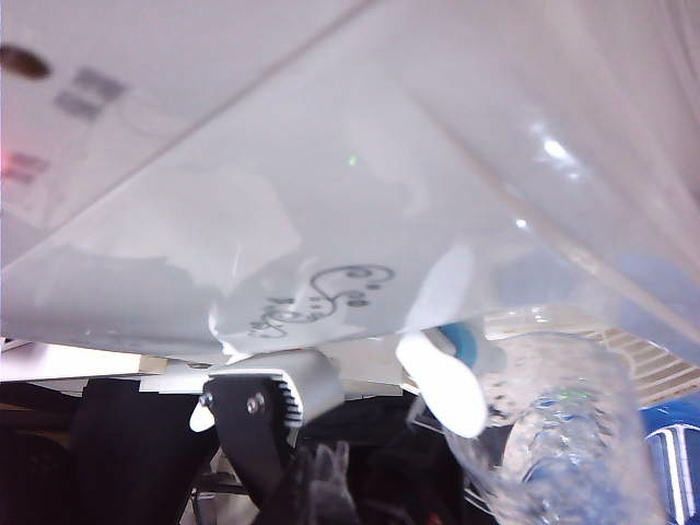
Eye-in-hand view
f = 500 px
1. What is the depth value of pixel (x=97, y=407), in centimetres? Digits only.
115.5
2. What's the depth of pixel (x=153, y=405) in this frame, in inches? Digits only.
39.0
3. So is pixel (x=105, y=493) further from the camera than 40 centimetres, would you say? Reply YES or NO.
YES
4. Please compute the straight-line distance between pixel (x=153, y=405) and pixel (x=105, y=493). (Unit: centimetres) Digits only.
23.1
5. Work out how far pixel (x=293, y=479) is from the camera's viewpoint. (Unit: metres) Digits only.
0.083
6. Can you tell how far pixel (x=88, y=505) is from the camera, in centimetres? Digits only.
107.5
